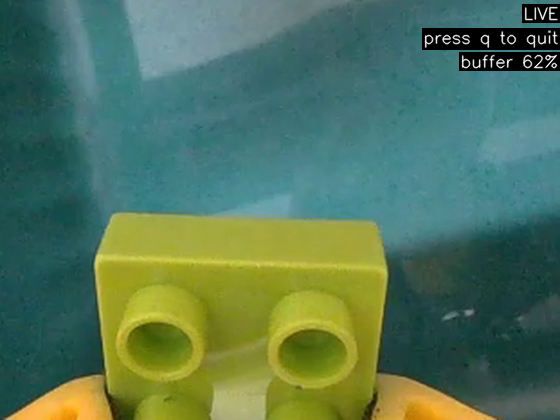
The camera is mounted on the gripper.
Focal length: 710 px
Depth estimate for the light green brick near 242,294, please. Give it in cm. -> 8.0 centimeters.
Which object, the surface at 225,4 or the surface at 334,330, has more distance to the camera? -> The surface at 225,4.
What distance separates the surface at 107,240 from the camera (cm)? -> 8.2 centimeters.
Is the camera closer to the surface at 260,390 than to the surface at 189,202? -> Yes.
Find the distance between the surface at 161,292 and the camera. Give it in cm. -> 7.9 centimeters.
